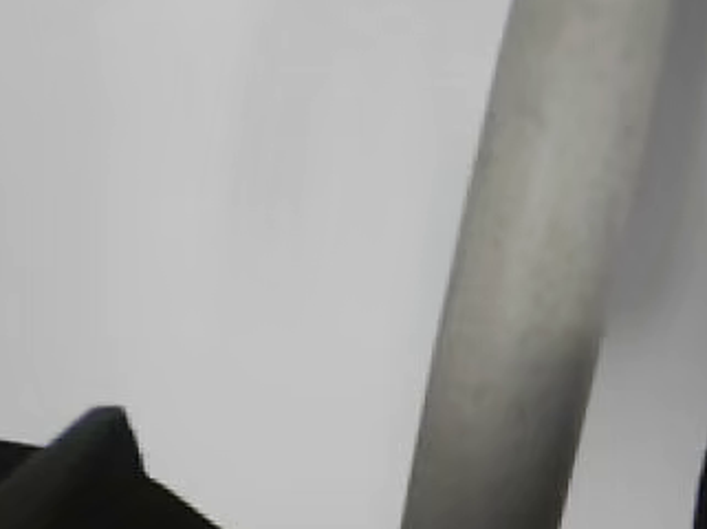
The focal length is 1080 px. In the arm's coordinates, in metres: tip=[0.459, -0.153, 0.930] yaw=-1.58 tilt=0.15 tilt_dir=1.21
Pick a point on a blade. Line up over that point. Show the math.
Blade: pixel (531, 261)
Where the gripper would land: (426, 478)
Offset right in the picture ≈ 0.011 m
Offset up in the picture ≈ 0.026 m
Picture right, in the arm's axes = (cos(yaw), sin(yaw)) = (cos(-1.58), sin(-1.58)) = (-0.009, -1.000)
Picture up, in the arm's axes = (-sin(yaw), cos(yaw)) = (1.000, -0.009)
Move = offset right × picture right + offset up × picture up = 0.011 × (-0.009, -1.000) + 0.026 × (1.000, -0.009) = (0.026, -0.011) m
Target = tip + move = (0.459, -0.153) + (0.026, -0.011) = (0.485, -0.164) m
Length of the move = √(0.026² + (-0.011)²) = 0.028 m
Lined up before moving (within 0.02 m)? 0.028 ≥ 0.02, so no
